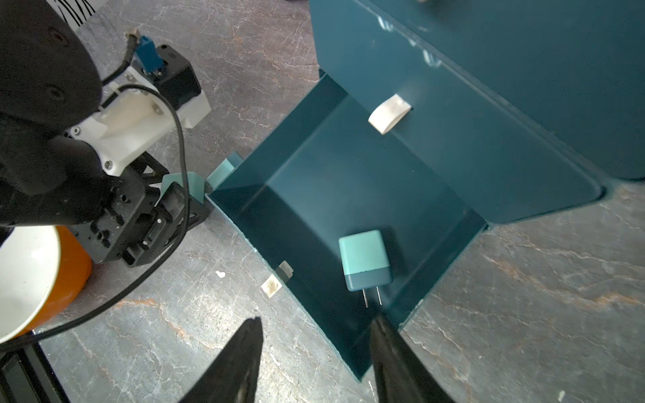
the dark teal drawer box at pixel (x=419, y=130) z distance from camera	0.150 metres
